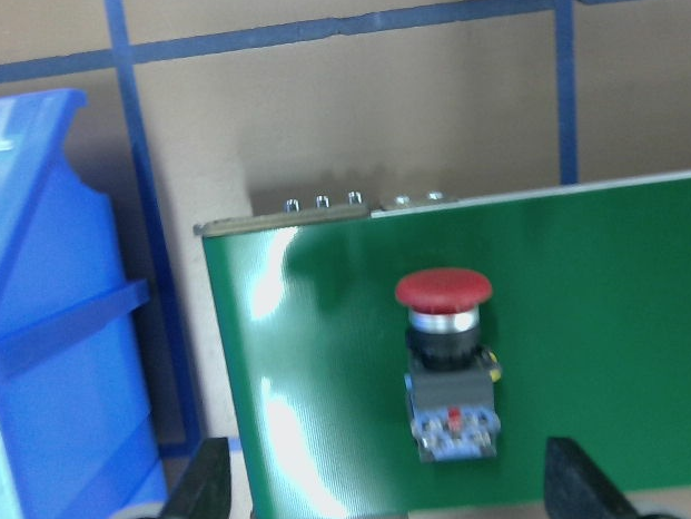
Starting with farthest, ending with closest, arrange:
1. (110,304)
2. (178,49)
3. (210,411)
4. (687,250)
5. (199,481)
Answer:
(210,411), (178,49), (110,304), (687,250), (199,481)

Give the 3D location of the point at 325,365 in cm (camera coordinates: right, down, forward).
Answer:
(-0.9, 5.0, 24.2)

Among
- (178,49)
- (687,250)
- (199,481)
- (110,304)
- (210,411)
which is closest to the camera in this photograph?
(199,481)

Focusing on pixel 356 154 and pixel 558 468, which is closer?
pixel 558 468

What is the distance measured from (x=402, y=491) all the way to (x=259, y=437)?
75 millimetres

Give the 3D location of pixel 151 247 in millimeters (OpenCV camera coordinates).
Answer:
(-115, -7, 307)

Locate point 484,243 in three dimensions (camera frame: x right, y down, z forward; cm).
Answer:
(6.2, -0.7, 22.9)

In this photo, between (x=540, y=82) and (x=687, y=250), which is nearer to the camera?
(x=687, y=250)

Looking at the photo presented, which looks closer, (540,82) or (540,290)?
(540,290)

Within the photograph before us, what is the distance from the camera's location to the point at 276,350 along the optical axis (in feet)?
0.793

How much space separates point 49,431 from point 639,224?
10.61 inches

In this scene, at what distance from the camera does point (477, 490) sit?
24.9 centimetres

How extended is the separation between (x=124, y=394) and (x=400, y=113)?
0.721 ft

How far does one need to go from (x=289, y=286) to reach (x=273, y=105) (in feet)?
0.371

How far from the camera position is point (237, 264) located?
0.235 m

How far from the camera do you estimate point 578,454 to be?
5.13 inches

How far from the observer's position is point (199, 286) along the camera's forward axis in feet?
1.018

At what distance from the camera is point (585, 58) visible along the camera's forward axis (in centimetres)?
27.7

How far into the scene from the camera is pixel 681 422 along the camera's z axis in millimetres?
240

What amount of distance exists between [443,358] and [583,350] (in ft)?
0.223

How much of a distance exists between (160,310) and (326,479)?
14.2cm

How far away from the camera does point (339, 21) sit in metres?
0.280

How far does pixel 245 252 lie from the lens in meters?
0.234
